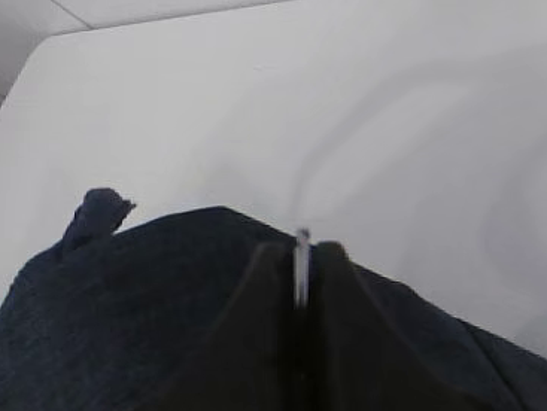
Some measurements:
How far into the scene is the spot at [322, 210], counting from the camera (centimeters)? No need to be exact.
42 cm
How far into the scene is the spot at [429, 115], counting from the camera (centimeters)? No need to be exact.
40 cm
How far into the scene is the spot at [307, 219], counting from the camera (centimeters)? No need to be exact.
43 cm
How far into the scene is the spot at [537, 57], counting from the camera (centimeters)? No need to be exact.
37 cm
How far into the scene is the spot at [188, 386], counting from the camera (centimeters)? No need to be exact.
8 cm
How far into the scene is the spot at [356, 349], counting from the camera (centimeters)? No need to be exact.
9 cm
